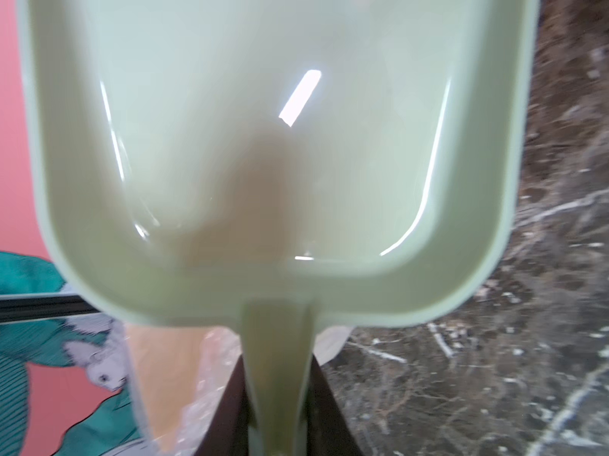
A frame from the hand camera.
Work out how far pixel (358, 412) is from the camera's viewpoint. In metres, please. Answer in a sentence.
Looking through the camera, pixel (358, 412) is about 0.393 metres away.

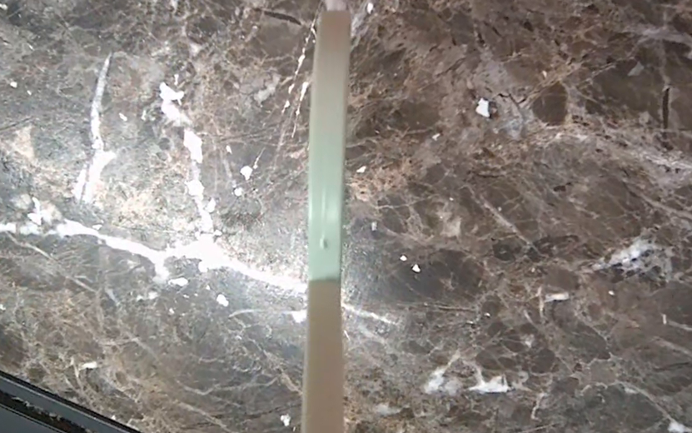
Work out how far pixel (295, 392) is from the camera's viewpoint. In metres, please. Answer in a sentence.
Looking through the camera, pixel (295, 392) is about 0.305 metres away.

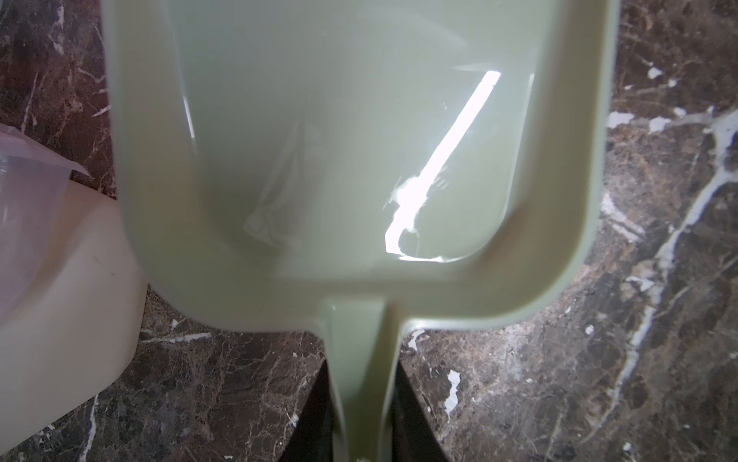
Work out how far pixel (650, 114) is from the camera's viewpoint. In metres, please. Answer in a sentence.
Looking through the camera, pixel (650, 114) is about 0.150 metres away.

